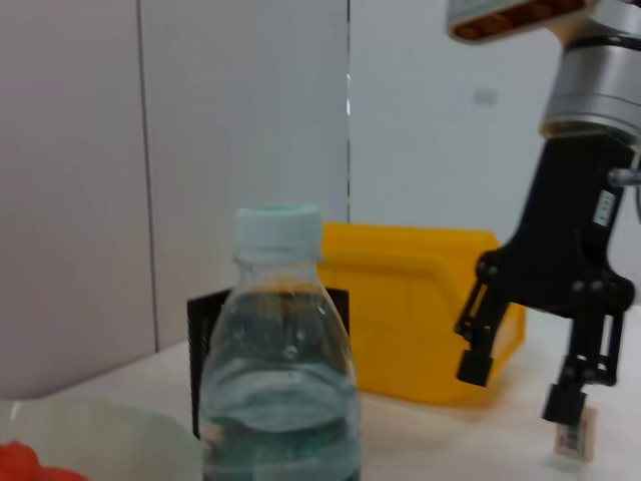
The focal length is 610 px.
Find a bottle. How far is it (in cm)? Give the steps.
Pixel: (281, 408)
Endpoints: (211, 343), (348, 343)
Apparent size = 348 - 211 = 137 px
Physical size ~ 4.9 cm
Depth = focal length * physical size / apparent size = 610 * 4.9 / 137 = 21.8 cm
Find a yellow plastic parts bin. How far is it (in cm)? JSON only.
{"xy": [408, 278], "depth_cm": 44.3}
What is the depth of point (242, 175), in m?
0.69
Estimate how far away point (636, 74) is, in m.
0.31
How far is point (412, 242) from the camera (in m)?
0.57
